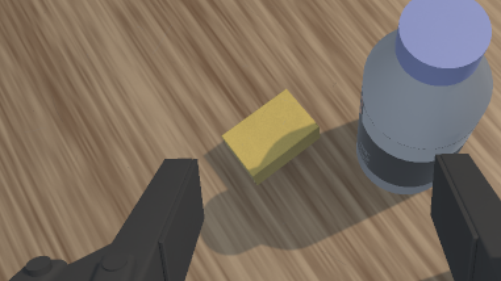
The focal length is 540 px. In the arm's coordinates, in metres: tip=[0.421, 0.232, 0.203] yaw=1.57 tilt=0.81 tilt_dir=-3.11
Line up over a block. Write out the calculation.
Block: pixel (271, 135)
Spot straight below the gripper: (325, 252)
Gap right in the image ≈ -0.026 m
Gap up in the image ≈ 0.057 m
Image right, in the arm's axes = (cos(yaw), sin(yaw)) = (cos(1.57), sin(1.57)) = (0.001, 1.000)
Image up, in the arm's axes = (-sin(yaw), cos(yaw)) = (-1.000, 0.001)
Move = gap right × image right + gap up × image up = -0.026 × (0.001, 1.000) + 0.057 × (-1.000, 0.001) = (-0.057, -0.026) m
Goal = tip + move = (0.421, 0.232) + (-0.057, -0.026) = (0.364, 0.206) m
Distance to move = √((-0.057)² + (-0.026)²) = 0.063 m
Lined up to begin with (within 0.02 m)? 0.063 ≥ 0.02, so no
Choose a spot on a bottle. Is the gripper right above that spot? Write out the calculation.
Bottle: pixel (424, 89)
Spot straight below the gripper: (325, 252)
Gap right in the image ≈ 0.038 m
Gap up in the image ≈ 0.040 m
Image right, in the arm's axes = (cos(yaw), sin(yaw)) = (cos(1.57), sin(1.57)) = (0.001, 1.000)
Image up, in the arm's axes = (-sin(yaw), cos(yaw)) = (-1.000, 0.001)
Move = gap right × image right + gap up × image up = 0.038 × (0.001, 1.000) + 0.040 × (-1.000, 0.001) = (-0.040, 0.038) m
Goal = tip + move = (0.421, 0.232) + (-0.040, 0.038) = (0.381, 0.270) m
Distance to move = √((-0.040)² + 0.038²) = 0.055 m
Lined up (within 0.02 m)? 0.055 ≥ 0.02, so no
